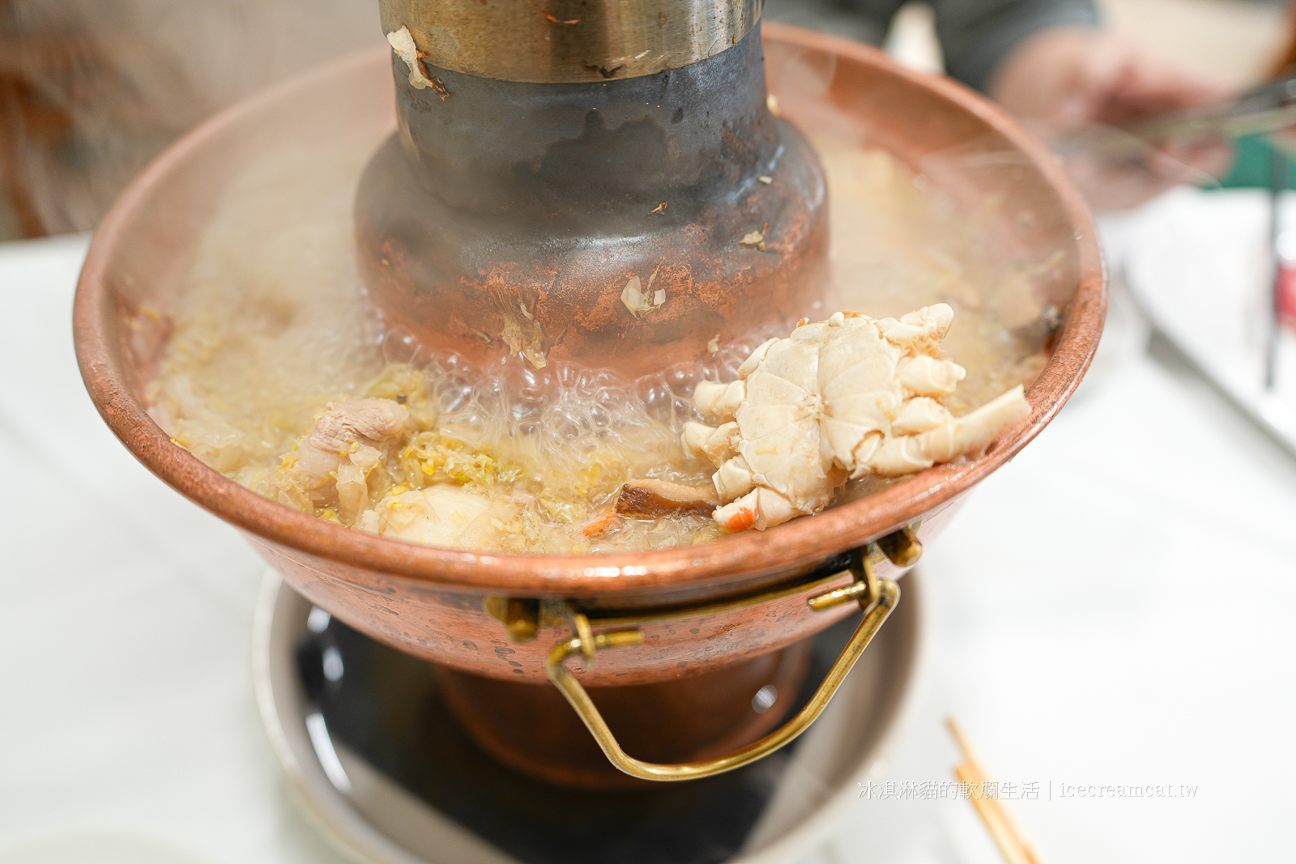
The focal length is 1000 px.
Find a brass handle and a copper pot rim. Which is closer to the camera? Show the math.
Brass handle: pixel (752, 749), depth ≈ 30.9 cm
Copper pot rim: pixel (586, 566), depth ≈ 26.5 cm
Depths: 26.5 < 30.9
Closer to the camera: copper pot rim
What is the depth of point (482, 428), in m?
0.355
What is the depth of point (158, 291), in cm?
41.4
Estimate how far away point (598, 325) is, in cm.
34.6
